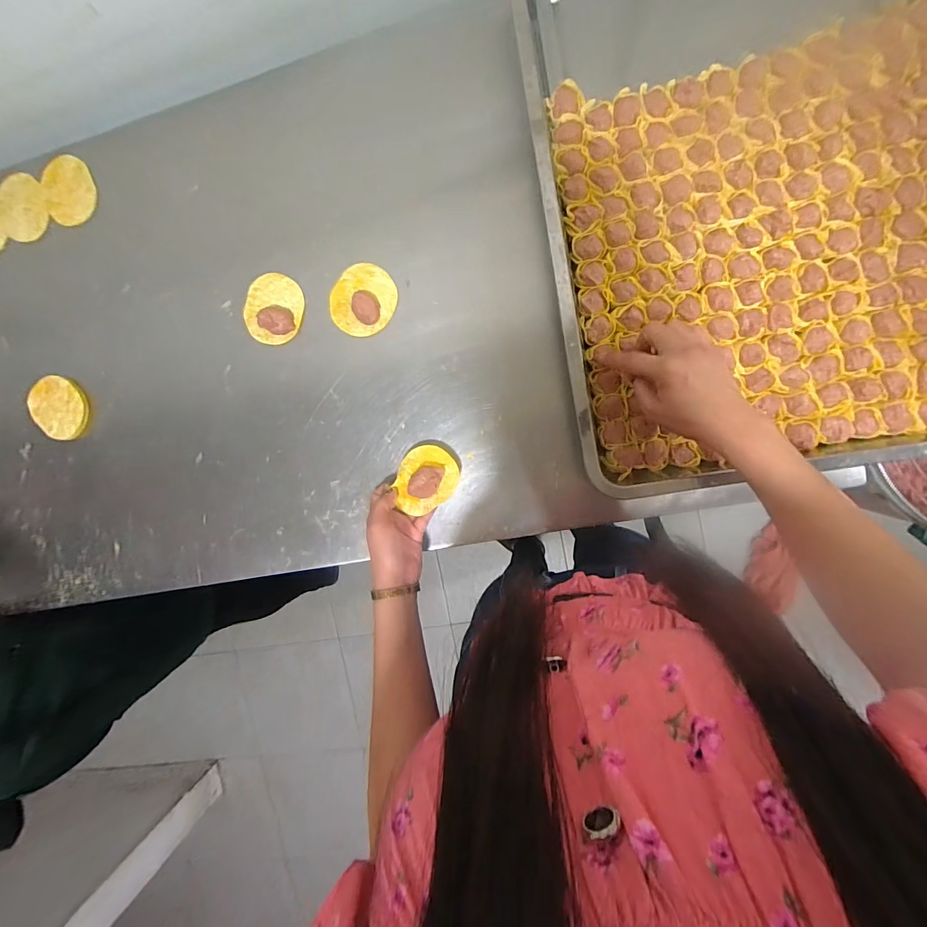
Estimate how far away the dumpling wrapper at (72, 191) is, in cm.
56.7
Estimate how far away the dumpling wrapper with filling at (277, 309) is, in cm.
52.4
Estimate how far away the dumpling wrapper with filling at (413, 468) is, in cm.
49.1
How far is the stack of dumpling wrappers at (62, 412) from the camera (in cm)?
58.8
